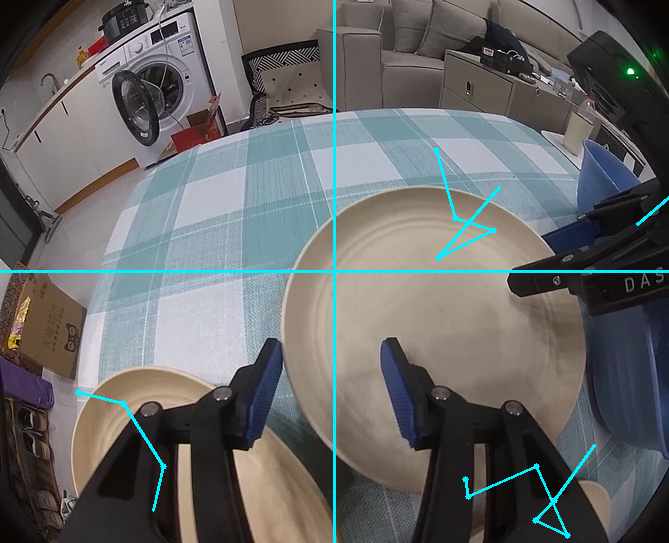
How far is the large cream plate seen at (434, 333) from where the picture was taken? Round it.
15 cm

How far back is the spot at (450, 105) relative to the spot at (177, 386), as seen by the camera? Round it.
71 cm

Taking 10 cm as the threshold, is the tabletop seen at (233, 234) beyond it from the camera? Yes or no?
Yes

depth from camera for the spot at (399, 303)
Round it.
16 cm

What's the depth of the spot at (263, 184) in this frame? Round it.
23 cm

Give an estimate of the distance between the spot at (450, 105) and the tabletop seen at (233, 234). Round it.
110 cm

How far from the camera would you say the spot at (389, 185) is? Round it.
22 cm

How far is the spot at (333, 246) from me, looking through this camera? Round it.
16 cm

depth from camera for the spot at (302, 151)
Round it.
26 cm

